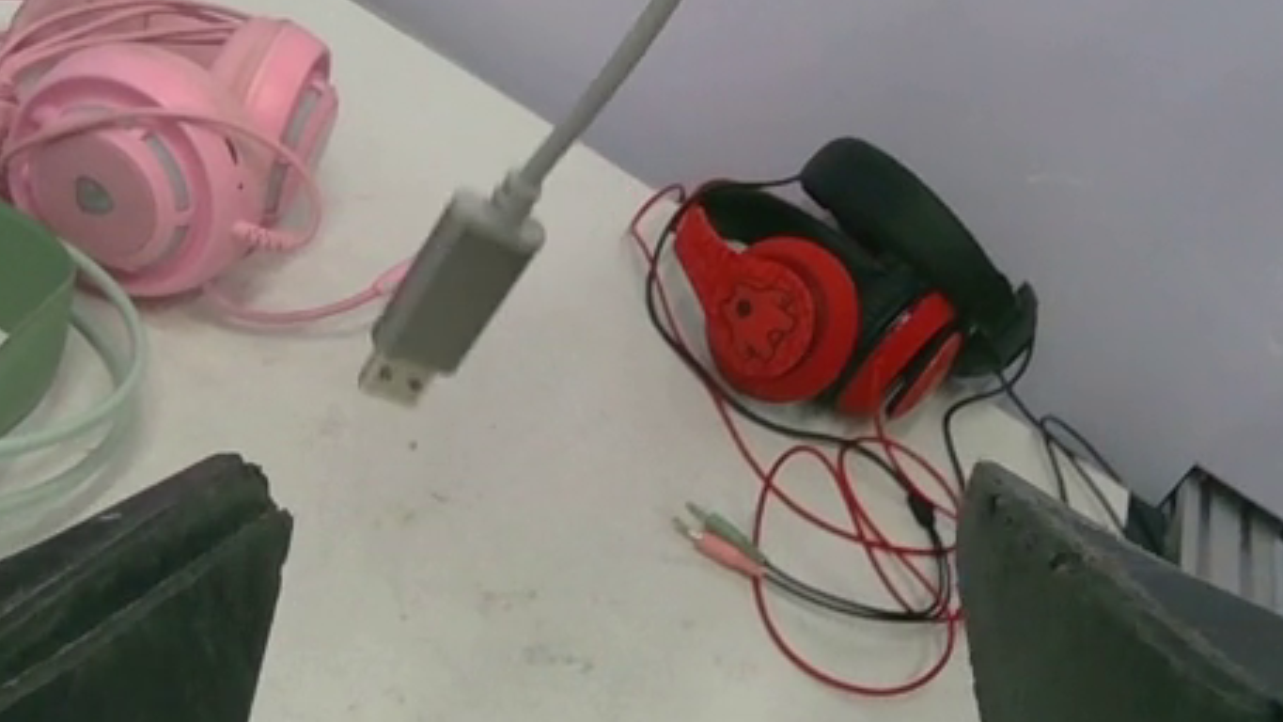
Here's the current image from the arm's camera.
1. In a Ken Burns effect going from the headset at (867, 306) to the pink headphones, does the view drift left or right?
Left.
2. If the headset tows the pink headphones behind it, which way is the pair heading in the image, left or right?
Right.
